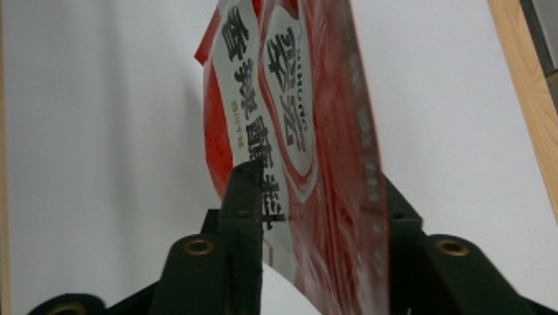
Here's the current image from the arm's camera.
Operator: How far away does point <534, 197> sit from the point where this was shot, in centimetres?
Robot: 38.4 cm.
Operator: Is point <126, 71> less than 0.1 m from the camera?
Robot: No
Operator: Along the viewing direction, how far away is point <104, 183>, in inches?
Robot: Depth: 10.2 in.
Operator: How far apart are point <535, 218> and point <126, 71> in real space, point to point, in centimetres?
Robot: My estimate is 42.3 cm.
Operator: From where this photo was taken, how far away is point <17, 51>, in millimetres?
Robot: It's about 263 mm away.
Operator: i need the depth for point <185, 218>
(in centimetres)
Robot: The depth is 26.9 cm.
